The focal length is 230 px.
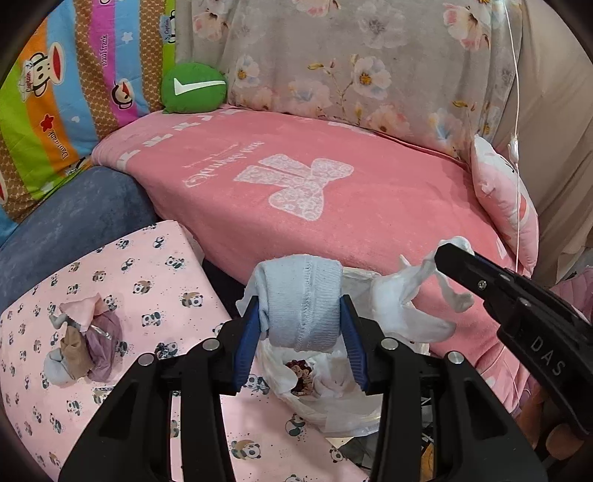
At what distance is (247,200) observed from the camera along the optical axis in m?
0.428

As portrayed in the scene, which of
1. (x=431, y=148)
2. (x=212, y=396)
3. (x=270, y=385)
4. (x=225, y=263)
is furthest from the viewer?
(x=431, y=148)

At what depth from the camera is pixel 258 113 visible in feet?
2.972

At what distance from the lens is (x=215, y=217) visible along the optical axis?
1.482ft

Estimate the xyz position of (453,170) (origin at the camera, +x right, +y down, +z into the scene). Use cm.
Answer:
(56.3, -26.8, 68.1)

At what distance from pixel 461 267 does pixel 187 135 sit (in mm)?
830

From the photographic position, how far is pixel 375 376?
64mm

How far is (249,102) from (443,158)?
933 mm

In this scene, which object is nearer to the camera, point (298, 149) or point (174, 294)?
point (174, 294)

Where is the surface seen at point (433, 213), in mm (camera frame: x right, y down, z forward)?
(309, -69, 472)

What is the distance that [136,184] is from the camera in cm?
58.3

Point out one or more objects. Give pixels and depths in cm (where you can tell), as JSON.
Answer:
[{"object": "wide pink blanket", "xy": [333, 200], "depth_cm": 46.2}, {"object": "rolled light-blue sock", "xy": [301, 303], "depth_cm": 11.3}, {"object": "crumpled white cloth", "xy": [391, 303], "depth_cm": 15.0}, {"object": "panda-print cloth", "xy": [148, 281], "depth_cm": 32.0}, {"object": "pale pink pillow", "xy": [504, 208]}, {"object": "white-lined trash bin", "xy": [333, 392], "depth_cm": 38.4}]

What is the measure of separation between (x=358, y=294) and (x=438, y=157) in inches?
28.13

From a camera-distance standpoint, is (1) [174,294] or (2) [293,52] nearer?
(1) [174,294]

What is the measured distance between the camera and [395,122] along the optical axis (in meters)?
0.759

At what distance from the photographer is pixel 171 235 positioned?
40.4cm

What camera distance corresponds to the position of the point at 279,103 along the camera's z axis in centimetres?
92.2

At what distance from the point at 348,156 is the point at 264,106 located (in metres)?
0.626
